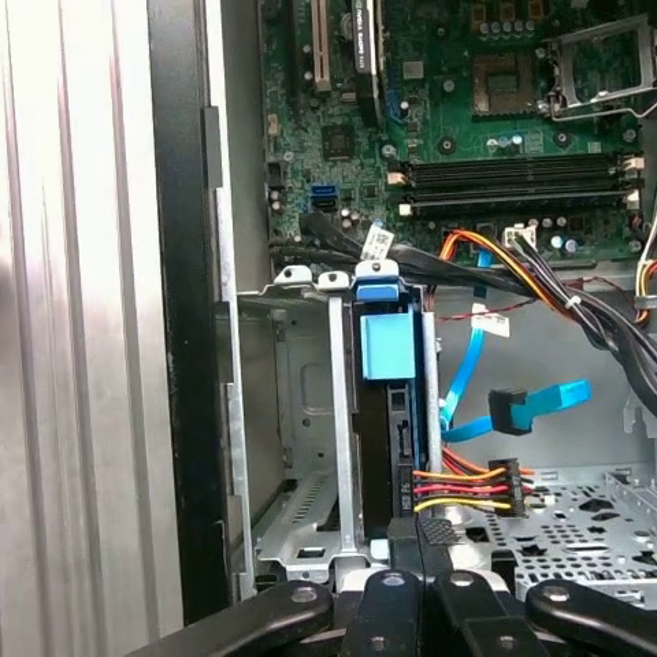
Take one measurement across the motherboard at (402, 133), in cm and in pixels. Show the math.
Real size ≈ 24.2 cm
Opposite edges: (266, 133), (638, 133)
Size in the image = 638 - 266 = 372 px
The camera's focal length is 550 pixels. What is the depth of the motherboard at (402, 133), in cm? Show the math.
Depth = focal length · real size / size in the image = 550 · 24.2 / 372 = 35.8 cm
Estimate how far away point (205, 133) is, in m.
0.209
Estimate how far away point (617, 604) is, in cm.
10.4
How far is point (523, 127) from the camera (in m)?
0.353
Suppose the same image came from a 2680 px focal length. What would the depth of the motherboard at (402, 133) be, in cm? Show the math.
Depth = focal length · real size / size in the image = 2680 · 24.2 / 372 = 174.3 cm
